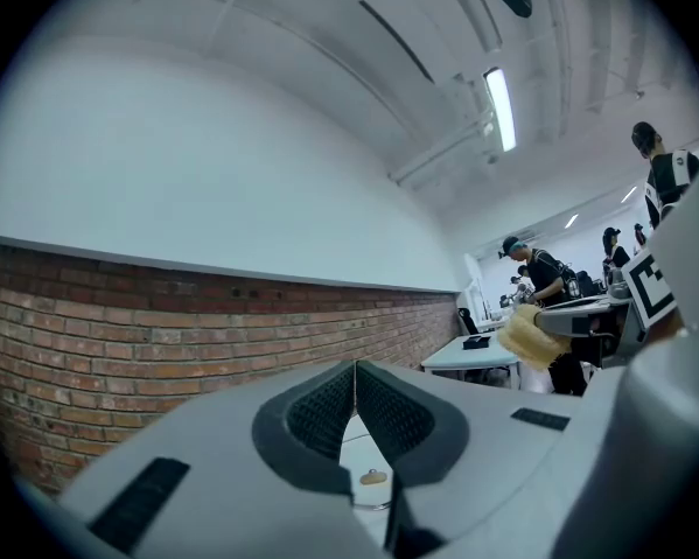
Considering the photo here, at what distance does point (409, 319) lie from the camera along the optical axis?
1.517 m

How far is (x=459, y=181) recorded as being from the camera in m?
2.473

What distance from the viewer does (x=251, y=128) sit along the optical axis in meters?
0.704

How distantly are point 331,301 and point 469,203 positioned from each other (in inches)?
132.68

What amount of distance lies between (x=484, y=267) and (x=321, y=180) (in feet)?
16.107

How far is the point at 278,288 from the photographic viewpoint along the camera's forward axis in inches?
30.85

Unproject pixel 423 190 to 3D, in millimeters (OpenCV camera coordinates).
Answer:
(1222, -1475, 2607)

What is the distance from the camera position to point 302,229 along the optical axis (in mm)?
802

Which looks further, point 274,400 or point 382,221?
point 382,221

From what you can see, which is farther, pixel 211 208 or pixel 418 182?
pixel 418 182

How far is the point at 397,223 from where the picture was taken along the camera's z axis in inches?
62.76

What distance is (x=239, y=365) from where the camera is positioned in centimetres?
57.7

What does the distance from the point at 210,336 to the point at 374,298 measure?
993mm

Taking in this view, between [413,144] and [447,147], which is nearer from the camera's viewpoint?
[447,147]

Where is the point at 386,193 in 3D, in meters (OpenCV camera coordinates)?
(0.378, -0.878, 1.655)

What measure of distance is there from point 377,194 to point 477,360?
1.627 meters

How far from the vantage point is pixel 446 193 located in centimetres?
274.5

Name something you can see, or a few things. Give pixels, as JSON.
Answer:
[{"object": "knob", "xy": [372, 477]}]
